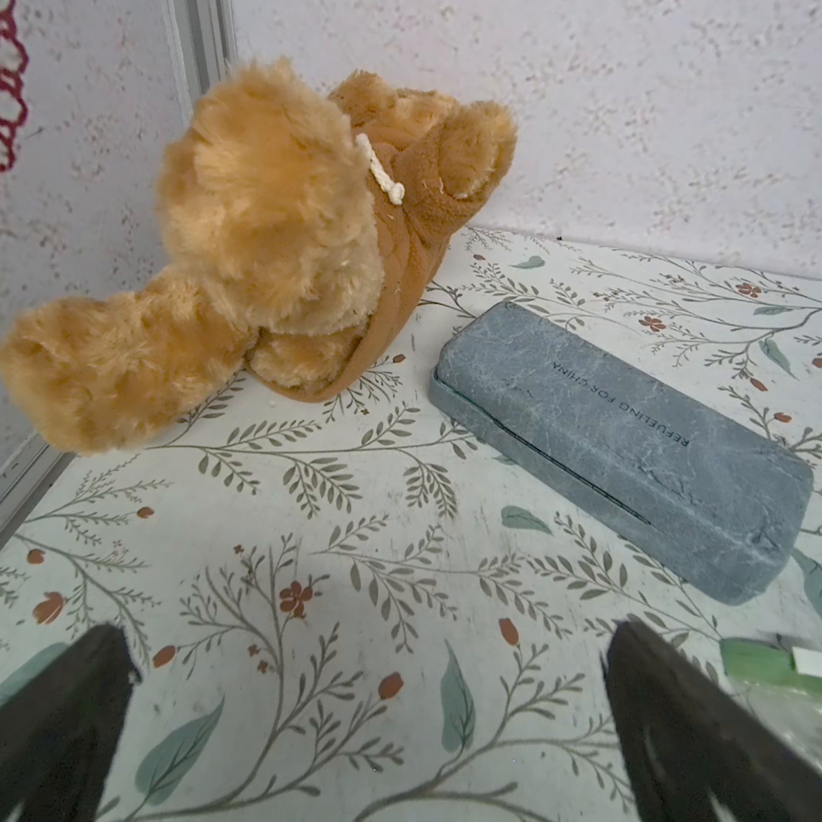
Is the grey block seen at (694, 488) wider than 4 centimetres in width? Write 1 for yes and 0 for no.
1
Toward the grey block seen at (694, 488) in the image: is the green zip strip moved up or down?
up
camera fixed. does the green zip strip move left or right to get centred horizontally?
left
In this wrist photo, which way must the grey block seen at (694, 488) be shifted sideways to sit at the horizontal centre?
left
